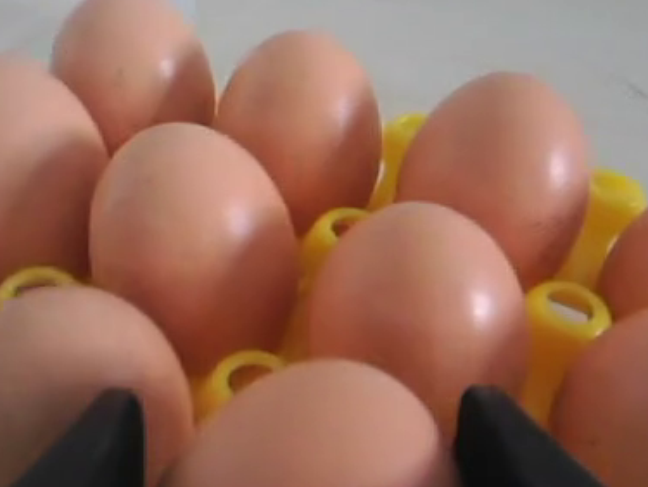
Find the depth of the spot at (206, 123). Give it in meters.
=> 0.213
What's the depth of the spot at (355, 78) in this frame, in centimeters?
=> 19.8
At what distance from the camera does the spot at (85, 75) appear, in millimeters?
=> 197
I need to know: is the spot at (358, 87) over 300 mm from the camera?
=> No
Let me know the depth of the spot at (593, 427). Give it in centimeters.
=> 14.4
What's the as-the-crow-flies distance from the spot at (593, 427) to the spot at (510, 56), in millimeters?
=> 226
